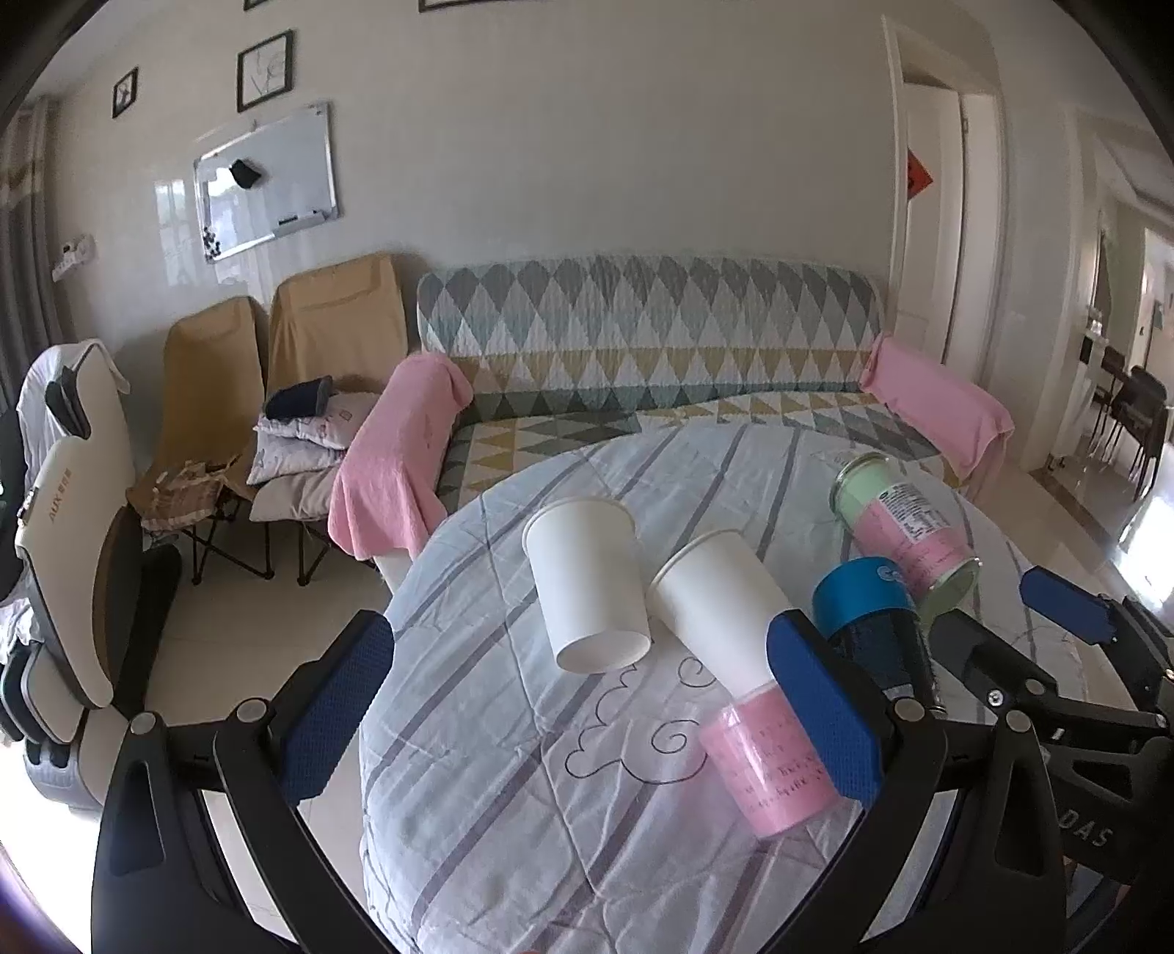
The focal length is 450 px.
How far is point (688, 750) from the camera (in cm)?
20.0
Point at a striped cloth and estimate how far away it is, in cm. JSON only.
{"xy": [544, 809], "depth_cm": 17.8}
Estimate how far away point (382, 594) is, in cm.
125.4
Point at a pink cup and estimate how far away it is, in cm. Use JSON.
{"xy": [768, 763], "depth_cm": 14.8}
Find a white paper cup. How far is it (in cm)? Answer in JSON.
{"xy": [580, 544], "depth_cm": 25.4}
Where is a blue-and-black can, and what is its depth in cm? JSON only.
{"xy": [866, 614], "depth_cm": 19.8}
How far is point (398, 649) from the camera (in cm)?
26.3
